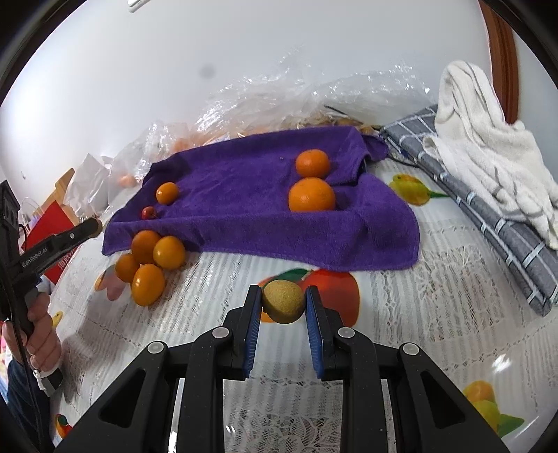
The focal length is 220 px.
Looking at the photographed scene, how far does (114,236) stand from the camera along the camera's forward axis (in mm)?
235

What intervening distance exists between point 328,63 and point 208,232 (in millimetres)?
325

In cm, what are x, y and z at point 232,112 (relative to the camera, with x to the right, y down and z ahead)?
(-9.5, -23.3, 34.4)

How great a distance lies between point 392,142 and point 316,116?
125 mm

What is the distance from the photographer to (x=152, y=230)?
0.201 m

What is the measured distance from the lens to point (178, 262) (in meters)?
0.188

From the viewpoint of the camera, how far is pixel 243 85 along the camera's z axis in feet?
1.073

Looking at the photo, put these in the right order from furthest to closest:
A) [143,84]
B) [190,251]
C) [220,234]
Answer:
1. [143,84]
2. [190,251]
3. [220,234]

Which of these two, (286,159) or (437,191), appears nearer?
(437,191)

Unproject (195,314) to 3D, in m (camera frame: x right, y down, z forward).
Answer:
(-0.071, 0.062, 0.157)

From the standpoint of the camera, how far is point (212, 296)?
0.166m

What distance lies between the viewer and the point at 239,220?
17.1 centimetres

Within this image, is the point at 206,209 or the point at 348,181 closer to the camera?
the point at 348,181

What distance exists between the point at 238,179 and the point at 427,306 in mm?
266

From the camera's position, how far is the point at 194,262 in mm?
197

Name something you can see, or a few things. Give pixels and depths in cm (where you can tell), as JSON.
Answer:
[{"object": "grey checked cloth", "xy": [495, 216]}, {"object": "fruit-print tablecloth", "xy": [435, 313], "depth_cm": 11.3}, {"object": "purple towel", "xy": [243, 181], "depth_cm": 27.7}, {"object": "white towel", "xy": [488, 146]}]

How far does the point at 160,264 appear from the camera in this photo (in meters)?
0.180

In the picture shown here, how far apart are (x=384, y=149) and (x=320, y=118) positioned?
116mm
